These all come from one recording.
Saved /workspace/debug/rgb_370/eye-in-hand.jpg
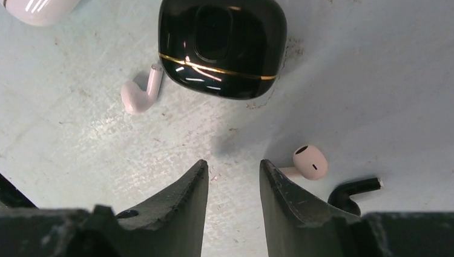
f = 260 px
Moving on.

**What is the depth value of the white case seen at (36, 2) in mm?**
Depth: 117 mm.

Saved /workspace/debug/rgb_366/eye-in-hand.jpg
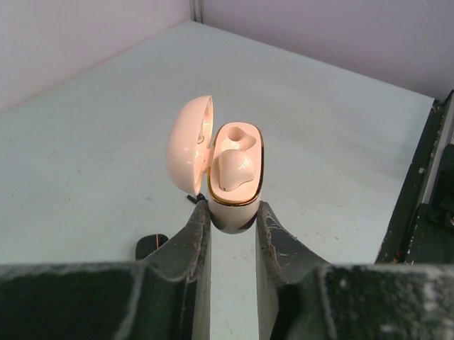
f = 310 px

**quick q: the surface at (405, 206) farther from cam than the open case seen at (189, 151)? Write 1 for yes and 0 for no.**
1

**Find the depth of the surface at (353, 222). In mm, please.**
About 438 mm.

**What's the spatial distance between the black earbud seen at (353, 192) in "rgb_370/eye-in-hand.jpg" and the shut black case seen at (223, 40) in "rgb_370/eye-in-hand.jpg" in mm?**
About 104 mm.

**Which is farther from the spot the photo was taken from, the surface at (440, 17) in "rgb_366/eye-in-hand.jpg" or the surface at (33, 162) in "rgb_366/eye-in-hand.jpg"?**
the surface at (440, 17) in "rgb_366/eye-in-hand.jpg"

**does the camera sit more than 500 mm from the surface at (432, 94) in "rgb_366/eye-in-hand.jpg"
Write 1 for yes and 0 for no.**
1

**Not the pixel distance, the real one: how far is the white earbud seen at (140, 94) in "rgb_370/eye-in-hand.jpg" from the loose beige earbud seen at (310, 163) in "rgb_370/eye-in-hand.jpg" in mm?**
The distance is about 99 mm.

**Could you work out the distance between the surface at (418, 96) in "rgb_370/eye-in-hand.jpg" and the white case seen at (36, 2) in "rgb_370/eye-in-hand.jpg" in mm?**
Approximately 172 mm.

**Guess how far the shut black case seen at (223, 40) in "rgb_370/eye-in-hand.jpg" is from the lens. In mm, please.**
The camera is 100 mm from the shut black case seen at (223, 40) in "rgb_370/eye-in-hand.jpg".

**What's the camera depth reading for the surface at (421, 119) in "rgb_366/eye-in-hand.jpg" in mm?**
Approximately 603 mm.

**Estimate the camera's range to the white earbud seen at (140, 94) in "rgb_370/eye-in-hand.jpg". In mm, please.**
Roughly 141 mm.

